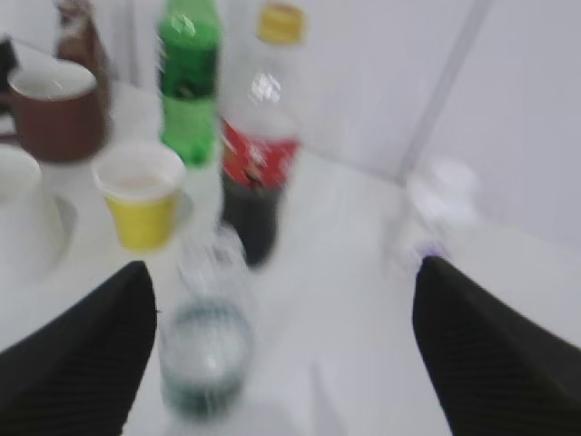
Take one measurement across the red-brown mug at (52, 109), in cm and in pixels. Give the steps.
Physical size ≈ 10.8 cm
Opposite edges: (44, 65), (63, 161)
Size in pixels = sqrt((63 - 44)^2 + (161 - 65)^2) = 98 px
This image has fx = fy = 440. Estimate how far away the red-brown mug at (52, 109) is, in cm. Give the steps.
Depth = focal length * physical size / size in pixels = 440 * 10.8 / 98 = 48.5 cm
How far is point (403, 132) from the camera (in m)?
0.580
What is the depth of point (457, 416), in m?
0.099
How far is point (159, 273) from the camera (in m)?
0.437
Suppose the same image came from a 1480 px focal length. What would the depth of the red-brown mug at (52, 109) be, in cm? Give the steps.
Depth = focal length * physical size / size in pixels = 1480 * 10.8 / 98 = 163.1 cm
